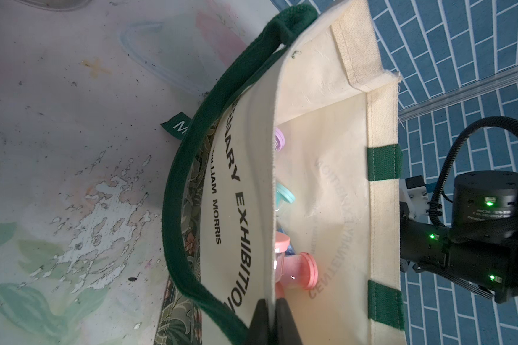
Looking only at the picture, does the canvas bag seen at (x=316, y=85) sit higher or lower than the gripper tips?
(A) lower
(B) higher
(B)
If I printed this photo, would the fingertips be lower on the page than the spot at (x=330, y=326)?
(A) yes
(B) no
(B)
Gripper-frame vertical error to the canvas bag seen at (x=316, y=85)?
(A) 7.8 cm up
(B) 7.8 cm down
(A)
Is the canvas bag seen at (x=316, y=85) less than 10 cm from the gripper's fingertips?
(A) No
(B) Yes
(A)
